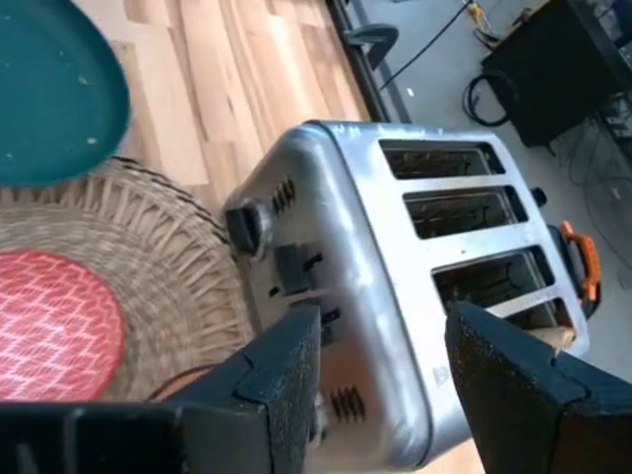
<question>Forward distance along the gripper's axis, fingertips to the red-patterned bowl at pixel 25,311? Tell me briefly.</question>
<answer>14.4 cm from the fingertips.</answer>
<question>Quick one: is the red-patterned bowl at pixel 25,311 leftward of the tool tip? Return a boolean.</question>
<answer>True</answer>
